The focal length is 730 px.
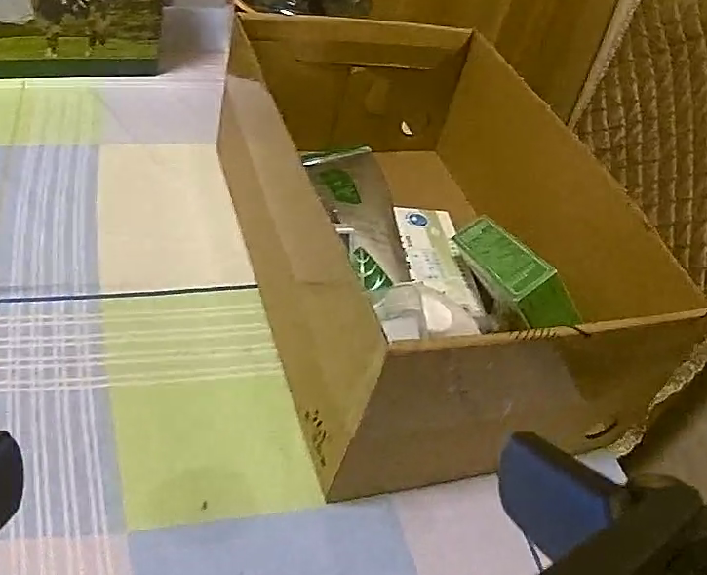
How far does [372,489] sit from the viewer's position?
0.400m

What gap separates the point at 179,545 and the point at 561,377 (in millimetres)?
217

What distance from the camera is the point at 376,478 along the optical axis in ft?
1.282

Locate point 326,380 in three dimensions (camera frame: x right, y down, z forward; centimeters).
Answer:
(-1.4, 4.8, 38.1)

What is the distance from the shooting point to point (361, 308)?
330mm

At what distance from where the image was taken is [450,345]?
1.056 ft

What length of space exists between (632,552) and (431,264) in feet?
1.472

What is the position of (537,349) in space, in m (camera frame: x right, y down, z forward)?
(0.090, 0.030, 0.346)

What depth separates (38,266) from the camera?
468 mm

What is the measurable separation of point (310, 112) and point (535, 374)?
33.6cm

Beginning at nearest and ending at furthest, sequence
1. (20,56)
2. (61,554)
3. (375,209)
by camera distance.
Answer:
(61,554) → (375,209) → (20,56)

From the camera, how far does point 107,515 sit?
0.355 metres

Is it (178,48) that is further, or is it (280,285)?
(178,48)

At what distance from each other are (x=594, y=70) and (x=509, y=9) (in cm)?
21.0

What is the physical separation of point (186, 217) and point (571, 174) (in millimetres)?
288

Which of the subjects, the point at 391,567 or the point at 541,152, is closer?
the point at 391,567

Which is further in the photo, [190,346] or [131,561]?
[190,346]

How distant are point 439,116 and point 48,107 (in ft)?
1.173

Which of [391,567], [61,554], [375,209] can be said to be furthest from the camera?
[375,209]

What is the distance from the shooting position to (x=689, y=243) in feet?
2.826

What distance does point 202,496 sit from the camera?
379 mm

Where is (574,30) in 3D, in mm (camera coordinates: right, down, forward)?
(351, -390, 1046)

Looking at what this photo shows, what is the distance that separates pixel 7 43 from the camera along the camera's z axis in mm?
591
